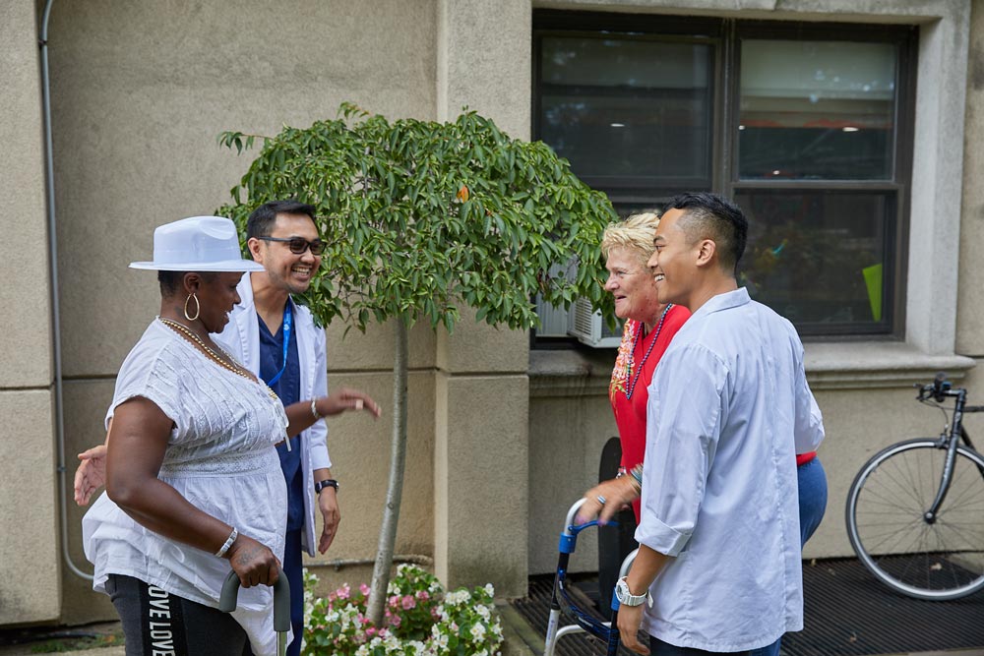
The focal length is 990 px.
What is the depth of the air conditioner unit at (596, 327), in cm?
560.2
